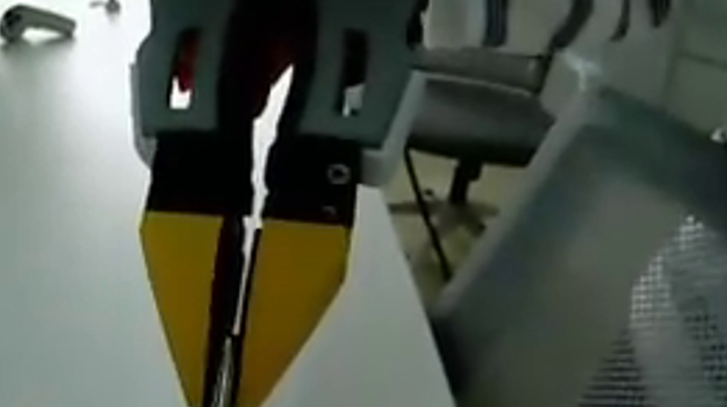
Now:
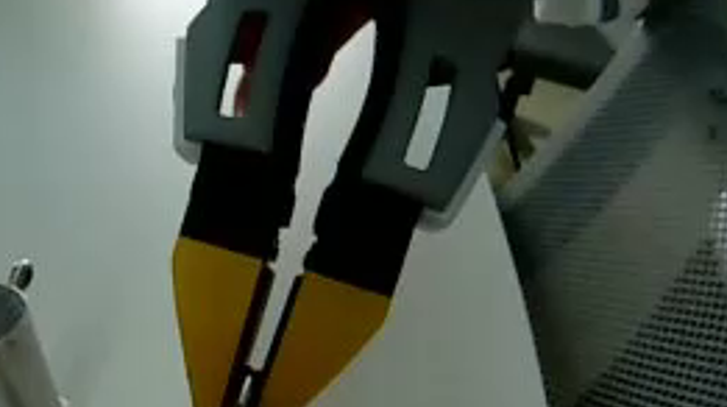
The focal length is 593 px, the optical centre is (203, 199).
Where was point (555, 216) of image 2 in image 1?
[482, 323]
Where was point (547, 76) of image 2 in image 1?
[485, 160]
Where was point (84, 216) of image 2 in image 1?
[56, 368]
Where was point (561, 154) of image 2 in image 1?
[482, 268]
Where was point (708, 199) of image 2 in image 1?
[621, 292]
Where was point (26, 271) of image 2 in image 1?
out of view
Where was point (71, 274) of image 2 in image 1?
out of view
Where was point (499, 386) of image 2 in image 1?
out of view
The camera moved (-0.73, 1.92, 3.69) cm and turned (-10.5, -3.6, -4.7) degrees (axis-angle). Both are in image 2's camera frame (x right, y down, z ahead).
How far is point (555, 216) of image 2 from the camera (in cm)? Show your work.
Match in image 1: (482, 323)
Lens distortion: too large to triangulate
Depth by eye ≈ 25.7 cm
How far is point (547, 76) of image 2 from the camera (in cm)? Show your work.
Match in image 1: (485, 160)
Lens distortion: too large to triangulate
Depth by eye ≈ 114.9 cm
